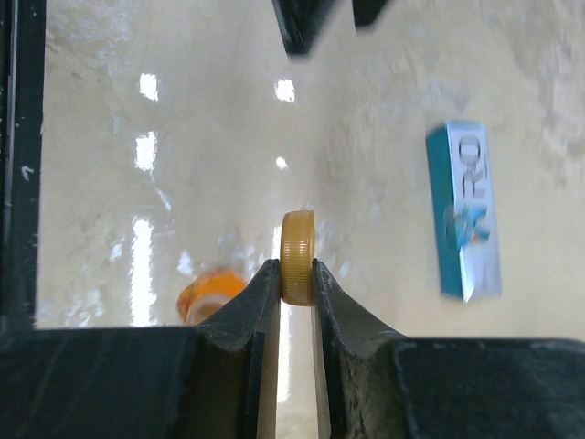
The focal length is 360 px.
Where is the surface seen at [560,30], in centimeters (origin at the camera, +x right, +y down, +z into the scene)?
(33.2, -24.7, 45.2)

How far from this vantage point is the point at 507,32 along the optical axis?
439mm

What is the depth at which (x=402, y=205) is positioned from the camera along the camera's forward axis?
41.0 cm

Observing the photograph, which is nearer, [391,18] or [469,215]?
[469,215]

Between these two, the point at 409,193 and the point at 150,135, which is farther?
the point at 409,193

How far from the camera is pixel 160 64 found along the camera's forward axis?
371 mm

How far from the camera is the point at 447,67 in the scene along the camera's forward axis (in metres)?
0.424

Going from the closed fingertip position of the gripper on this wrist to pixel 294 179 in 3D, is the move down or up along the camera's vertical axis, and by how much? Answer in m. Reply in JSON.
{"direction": "up", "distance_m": 0.067}

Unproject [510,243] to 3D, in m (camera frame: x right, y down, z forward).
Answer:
(0.256, 0.023, 0.432)

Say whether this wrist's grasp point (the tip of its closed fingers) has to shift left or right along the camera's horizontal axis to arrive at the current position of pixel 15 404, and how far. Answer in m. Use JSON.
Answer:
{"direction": "left", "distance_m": 0.022}

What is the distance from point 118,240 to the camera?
1.181ft

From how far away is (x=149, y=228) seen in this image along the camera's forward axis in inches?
14.37

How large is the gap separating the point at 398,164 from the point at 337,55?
14.1 centimetres

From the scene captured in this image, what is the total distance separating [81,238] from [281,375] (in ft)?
0.815

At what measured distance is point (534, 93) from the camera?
17.46 inches

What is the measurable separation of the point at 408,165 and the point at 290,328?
0.741ft

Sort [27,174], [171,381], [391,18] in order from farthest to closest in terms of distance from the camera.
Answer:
[391,18] > [27,174] > [171,381]

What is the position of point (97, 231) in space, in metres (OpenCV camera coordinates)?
(-0.202, 0.007, 0.357)

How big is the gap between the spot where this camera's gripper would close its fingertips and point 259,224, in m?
0.238

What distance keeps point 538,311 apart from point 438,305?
13.6 centimetres

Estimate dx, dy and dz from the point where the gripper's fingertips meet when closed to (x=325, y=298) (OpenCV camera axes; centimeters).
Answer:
(0.9, 0.3, -4.9)

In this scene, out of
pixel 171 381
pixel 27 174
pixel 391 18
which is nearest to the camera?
pixel 171 381

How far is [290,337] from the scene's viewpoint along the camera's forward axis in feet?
1.264

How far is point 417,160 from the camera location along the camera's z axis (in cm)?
41.5

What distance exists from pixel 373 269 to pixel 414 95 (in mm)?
207

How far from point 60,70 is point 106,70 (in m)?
0.043

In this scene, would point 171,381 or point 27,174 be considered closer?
point 171,381
